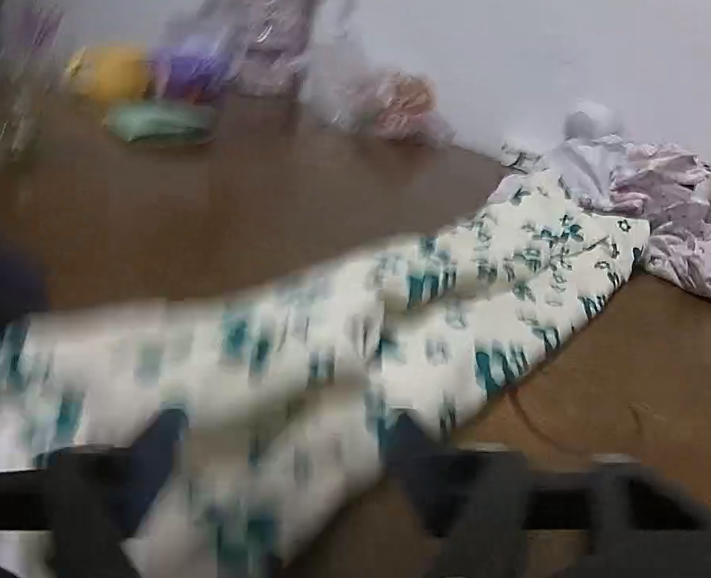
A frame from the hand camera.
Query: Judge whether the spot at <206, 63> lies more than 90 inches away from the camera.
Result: No.
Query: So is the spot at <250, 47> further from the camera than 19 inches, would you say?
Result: Yes.
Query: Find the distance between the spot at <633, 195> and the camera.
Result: 21.4 inches.
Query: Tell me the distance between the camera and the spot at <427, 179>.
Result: 25.6 inches.
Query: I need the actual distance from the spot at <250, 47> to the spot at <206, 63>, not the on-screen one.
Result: 6.3 inches.
